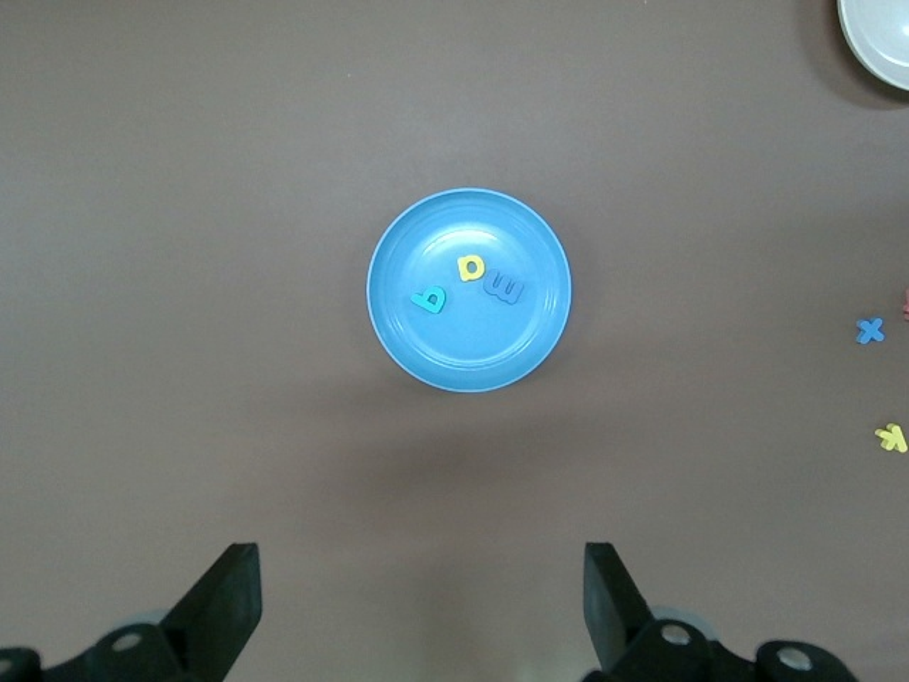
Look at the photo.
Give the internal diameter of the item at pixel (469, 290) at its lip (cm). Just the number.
18.6

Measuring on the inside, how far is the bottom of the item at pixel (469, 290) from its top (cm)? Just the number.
1.8

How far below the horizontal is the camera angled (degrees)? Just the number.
81

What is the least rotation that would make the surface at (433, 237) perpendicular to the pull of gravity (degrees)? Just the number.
9

